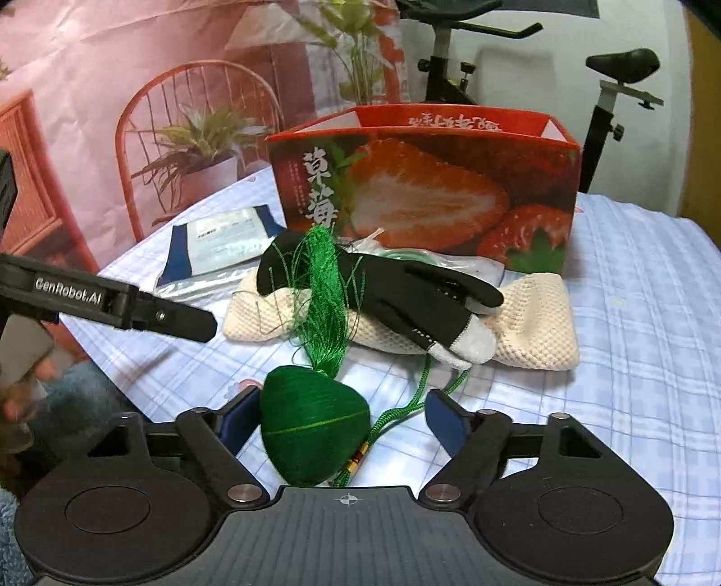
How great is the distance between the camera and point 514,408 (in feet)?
0.590

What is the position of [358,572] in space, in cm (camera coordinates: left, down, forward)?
(-0.2, 3.8, 3.9)

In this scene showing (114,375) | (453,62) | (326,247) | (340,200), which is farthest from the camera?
(453,62)

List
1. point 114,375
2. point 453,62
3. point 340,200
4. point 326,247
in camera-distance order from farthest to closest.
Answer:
point 453,62 → point 340,200 → point 114,375 → point 326,247

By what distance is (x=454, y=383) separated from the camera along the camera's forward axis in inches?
7.82

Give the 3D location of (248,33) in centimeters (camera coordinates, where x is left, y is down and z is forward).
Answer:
(22.3, -64.9, 54.8)

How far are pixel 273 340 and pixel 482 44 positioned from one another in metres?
1.418

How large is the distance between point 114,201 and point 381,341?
644mm

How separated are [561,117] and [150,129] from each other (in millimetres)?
1303

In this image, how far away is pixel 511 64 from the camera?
0.904 meters

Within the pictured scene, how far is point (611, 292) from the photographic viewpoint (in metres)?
0.240

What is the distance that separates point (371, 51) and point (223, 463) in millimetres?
1095

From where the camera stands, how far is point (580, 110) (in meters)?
0.824

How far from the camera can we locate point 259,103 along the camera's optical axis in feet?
2.186

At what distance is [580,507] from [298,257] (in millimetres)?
236

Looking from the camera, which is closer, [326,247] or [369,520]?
[369,520]

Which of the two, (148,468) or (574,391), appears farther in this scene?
(574,391)

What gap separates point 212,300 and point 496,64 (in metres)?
1.364

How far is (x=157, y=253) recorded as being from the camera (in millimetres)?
452

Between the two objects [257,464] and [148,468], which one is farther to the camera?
[257,464]

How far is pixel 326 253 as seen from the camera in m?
0.232

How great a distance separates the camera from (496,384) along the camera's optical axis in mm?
196

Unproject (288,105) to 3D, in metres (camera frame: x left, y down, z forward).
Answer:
(0.141, -0.522, 0.717)
